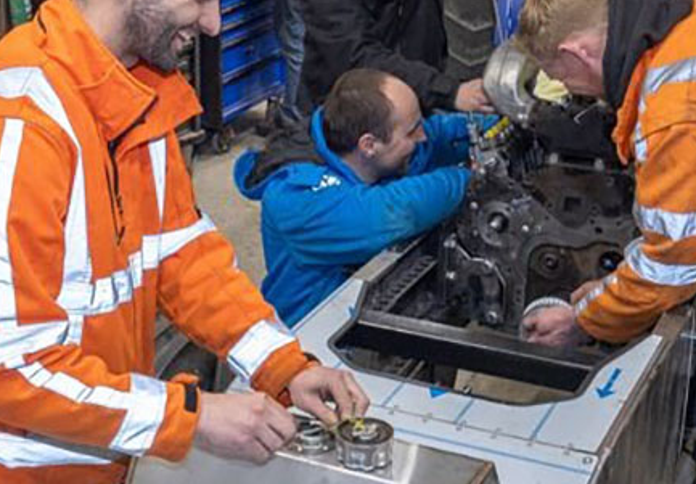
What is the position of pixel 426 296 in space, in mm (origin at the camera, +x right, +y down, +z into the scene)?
(138, 96, 2466)

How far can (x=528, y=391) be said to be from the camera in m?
3.19

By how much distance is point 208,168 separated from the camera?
5.24 m

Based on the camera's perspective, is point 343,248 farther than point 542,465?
Yes

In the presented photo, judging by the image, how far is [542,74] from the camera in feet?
8.33

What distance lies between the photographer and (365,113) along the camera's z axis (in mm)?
2412

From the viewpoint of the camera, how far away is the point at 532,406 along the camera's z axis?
187 cm

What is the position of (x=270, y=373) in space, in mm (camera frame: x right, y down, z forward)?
(-100, 170, 1813)

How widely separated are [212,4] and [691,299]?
1.00m

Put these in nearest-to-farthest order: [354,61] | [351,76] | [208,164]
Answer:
[351,76]
[354,61]
[208,164]

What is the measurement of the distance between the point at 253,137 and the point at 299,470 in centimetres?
421

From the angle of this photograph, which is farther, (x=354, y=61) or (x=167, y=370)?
(x=354, y=61)

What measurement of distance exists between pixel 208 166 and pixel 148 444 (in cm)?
378

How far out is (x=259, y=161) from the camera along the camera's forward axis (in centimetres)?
254

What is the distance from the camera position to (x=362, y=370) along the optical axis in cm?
198

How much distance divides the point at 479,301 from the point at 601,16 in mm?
573

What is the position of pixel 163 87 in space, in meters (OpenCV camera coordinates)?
(-0.22, -0.19, 1.69)

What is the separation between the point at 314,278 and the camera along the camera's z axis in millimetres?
2484

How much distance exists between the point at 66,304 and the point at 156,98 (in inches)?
10.3

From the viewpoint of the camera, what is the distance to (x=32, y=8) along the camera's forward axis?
454 cm

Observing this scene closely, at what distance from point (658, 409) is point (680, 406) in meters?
0.25

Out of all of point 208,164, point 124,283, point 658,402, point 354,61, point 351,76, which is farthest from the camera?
point 208,164

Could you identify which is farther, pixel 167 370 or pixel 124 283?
pixel 167 370
